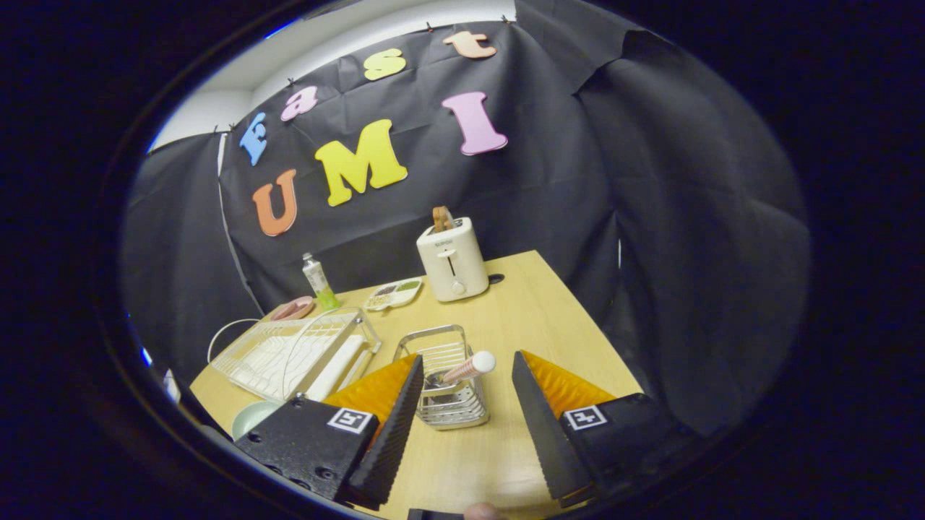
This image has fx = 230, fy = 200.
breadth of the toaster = 4.9 inches
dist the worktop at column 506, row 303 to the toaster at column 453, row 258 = 5.7 inches
